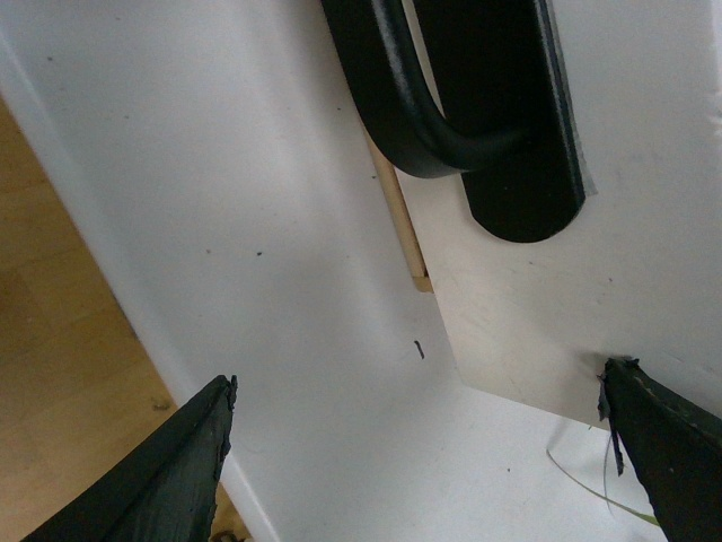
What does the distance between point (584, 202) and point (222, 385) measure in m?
0.09

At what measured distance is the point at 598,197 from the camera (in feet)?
0.29

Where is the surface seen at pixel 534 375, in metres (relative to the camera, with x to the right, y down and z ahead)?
(0.047, 0.027, 0.121)

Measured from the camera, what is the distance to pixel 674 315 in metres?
0.09

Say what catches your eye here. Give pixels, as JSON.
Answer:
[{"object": "handle", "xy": [496, 112]}]

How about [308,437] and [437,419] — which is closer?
[308,437]

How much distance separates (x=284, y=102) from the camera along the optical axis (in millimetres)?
242

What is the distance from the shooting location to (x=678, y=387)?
94mm

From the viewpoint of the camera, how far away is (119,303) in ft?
0.64

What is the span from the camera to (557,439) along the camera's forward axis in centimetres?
41.2

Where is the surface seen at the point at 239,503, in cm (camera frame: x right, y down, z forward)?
(-6.3, 11.8, 23.2)

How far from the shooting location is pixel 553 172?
0.300 feet

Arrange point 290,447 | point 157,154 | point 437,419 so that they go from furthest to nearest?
point 437,419 > point 290,447 > point 157,154

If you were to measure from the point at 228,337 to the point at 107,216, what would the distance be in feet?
0.26

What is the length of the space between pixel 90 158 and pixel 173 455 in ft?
0.53

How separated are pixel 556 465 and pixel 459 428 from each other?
0.15 m

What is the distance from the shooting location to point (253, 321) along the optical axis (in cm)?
23.2

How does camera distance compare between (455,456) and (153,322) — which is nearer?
(153,322)
